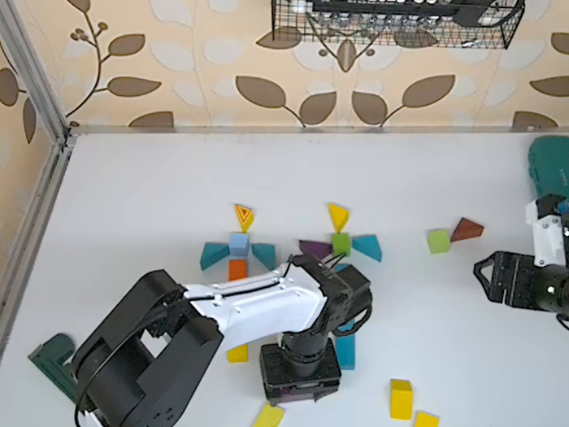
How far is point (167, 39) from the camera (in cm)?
110.1
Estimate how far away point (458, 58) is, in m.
1.137
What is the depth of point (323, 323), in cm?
68.9
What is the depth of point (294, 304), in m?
0.619
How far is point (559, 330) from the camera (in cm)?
71.9
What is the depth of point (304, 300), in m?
0.638
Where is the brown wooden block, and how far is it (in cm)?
(466, 228), 104.9 cm
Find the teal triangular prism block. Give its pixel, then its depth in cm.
(210, 253), 100.7 cm
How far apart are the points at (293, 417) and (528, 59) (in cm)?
77.3
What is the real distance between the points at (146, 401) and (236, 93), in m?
0.794
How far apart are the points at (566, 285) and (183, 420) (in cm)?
44.5
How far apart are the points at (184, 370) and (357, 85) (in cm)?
80.8
